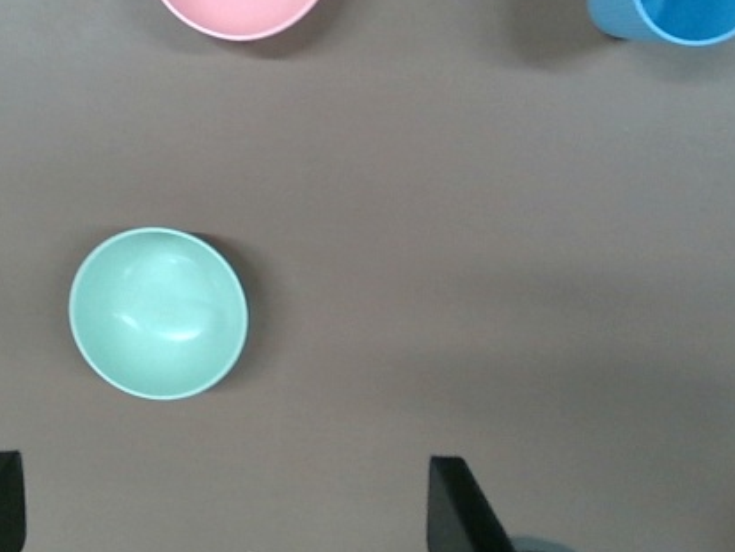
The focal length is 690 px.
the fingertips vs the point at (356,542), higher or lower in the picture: Higher.
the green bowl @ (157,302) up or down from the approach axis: Down.
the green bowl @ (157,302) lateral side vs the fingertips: Left.
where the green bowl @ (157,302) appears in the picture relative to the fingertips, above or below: Above.
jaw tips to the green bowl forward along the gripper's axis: 39.9 cm.
